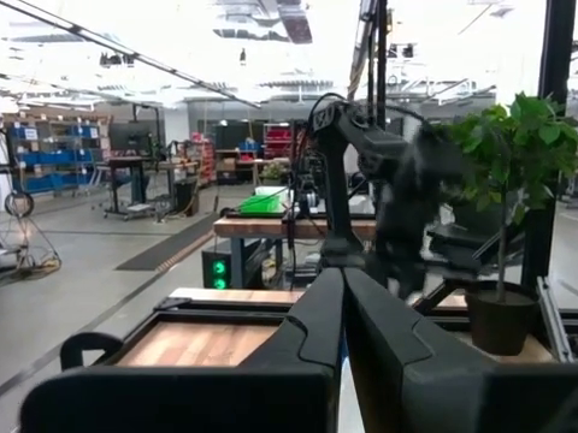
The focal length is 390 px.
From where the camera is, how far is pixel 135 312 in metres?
2.807

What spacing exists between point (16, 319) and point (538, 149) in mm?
3204

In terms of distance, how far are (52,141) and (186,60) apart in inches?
82.05

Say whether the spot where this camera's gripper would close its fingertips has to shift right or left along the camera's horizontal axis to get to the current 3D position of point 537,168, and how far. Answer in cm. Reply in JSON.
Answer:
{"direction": "right", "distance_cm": 36.2}

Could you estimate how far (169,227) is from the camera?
522.1 cm

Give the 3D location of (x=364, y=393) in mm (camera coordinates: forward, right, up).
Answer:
(81, 16, -38)

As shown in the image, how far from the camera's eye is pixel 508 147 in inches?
22.79

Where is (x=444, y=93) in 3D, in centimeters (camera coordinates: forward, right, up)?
(483.9, 198.2, 156.7)

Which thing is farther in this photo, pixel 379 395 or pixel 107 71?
pixel 107 71

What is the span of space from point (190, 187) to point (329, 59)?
256.5 cm

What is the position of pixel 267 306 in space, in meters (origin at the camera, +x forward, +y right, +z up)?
(0.844, -0.044, -0.193)

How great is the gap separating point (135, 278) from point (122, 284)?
138 millimetres

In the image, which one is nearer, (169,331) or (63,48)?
(169,331)

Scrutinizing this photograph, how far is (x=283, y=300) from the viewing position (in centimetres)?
87.1

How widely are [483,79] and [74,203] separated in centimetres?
591.2

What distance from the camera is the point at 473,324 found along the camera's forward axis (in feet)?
2.191

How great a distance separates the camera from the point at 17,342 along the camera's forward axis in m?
2.433

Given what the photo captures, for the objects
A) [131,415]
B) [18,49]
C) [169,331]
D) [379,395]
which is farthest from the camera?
[18,49]

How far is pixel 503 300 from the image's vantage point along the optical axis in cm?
65.3

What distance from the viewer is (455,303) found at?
798 millimetres

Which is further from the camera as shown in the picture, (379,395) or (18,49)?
(18,49)

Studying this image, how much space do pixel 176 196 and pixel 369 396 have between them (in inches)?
226.43

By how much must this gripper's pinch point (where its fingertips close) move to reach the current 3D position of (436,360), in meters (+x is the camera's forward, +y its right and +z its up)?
(-0.051, 0.006, -0.002)

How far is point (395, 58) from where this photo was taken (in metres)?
4.800

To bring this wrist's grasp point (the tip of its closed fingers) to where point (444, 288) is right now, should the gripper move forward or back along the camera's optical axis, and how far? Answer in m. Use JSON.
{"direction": "forward", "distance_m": 0.629}

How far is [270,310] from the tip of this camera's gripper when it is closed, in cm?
73.8

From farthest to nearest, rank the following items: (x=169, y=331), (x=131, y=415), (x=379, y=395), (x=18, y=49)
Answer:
(x=18, y=49) → (x=169, y=331) → (x=379, y=395) → (x=131, y=415)
